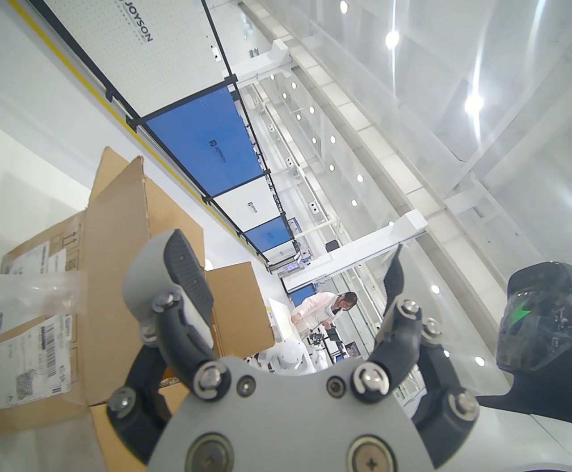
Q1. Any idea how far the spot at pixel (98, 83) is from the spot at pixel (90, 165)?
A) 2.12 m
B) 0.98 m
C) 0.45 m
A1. B

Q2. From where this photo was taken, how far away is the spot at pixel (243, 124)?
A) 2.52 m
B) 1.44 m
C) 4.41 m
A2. A

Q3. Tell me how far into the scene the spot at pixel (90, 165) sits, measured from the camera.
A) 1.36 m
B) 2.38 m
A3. A

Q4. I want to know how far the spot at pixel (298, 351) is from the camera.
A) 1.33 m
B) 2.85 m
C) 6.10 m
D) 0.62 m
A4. D

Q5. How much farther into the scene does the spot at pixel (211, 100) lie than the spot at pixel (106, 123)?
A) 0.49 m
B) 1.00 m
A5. A

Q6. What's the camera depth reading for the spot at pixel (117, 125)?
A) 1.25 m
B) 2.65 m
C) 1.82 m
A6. C

